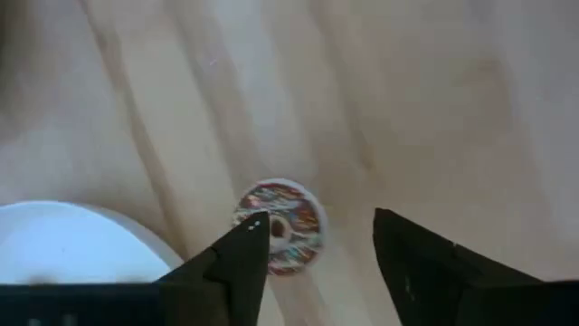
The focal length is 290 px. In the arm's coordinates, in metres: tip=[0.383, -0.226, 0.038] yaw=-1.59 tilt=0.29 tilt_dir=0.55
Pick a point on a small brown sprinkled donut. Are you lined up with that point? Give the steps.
Small brown sprinkled donut: at (280, 225)
Going straight down, the gripper lands at: (325, 193)
Offset right in the image ≈ -0.022 m
Offset up in the image ≈ -0.013 m
Image right, in the arm's axes = (cos(yaw), sin(yaw)) = (cos(-1.59), sin(-1.59)) = (-0.019, -1.000)
Image up, in the arm's axes = (-sin(yaw), cos(yaw)) = (1.000, -0.019)
Move = offset right * image right + offset up * image up = -0.022 * (-0.019, -1.000) + (-0.013) * (1.000, -0.019) = (-0.013, 0.022) m
Target = tip + move = (0.383, -0.226) + (-0.013, 0.022) = (0.370, -0.204) m
Length of the move = sqrt((-0.013)^2 + 0.022^2) = 0.026 m
Lined up (within 0.02 m)? 0.026 >= 0.02, so no
